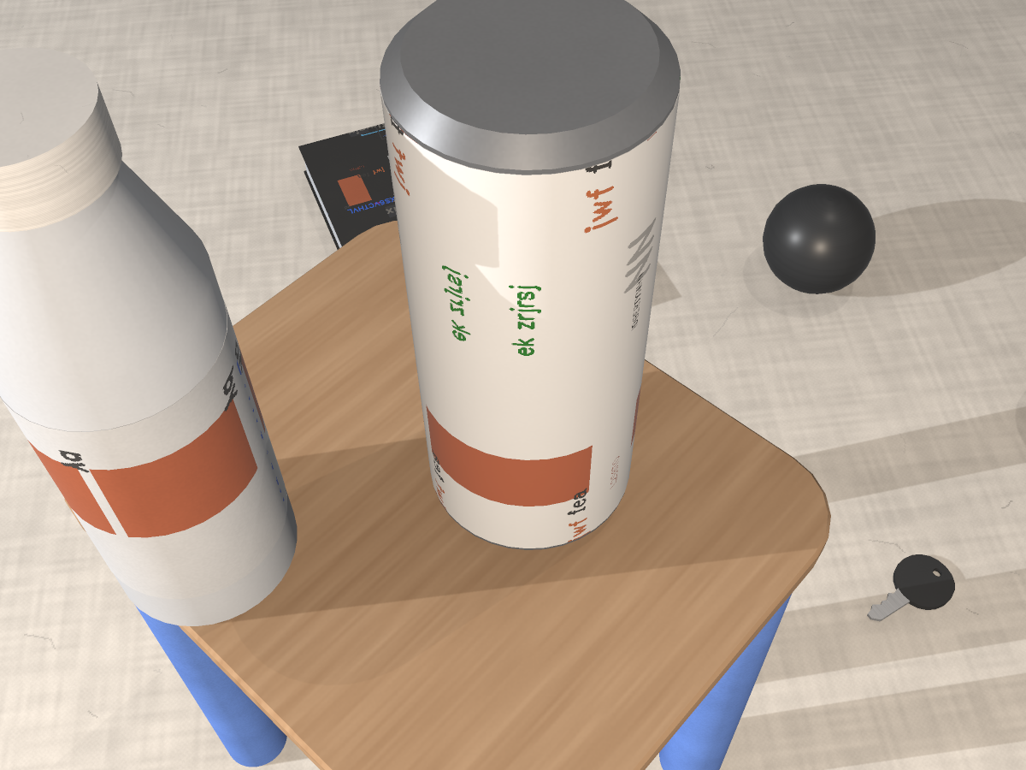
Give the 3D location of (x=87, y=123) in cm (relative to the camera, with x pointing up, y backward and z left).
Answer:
(4.1, -17.2, 6.6)

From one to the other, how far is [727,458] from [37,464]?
38.1 centimetres

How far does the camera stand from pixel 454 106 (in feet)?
0.599

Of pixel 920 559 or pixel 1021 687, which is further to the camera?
pixel 920 559

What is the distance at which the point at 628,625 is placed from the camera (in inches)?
10.66

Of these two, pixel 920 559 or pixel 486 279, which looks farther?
pixel 920 559

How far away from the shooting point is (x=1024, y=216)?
0.640 metres

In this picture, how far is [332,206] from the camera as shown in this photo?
623 millimetres

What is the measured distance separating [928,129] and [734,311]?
203mm

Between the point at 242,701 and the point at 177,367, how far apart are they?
0.775 feet

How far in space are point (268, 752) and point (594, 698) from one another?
0.234 m

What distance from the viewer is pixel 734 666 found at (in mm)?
349

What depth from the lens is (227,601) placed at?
0.874 ft

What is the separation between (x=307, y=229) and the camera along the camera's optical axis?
2.102 ft

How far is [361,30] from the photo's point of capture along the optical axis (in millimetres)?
757

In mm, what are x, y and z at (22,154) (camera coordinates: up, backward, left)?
(35, -167, 74)

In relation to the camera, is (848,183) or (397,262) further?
(848,183)

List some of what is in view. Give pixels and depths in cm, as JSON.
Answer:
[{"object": "can", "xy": [530, 249], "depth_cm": 19.3}, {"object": "key", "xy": [916, 587], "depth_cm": 49.5}]
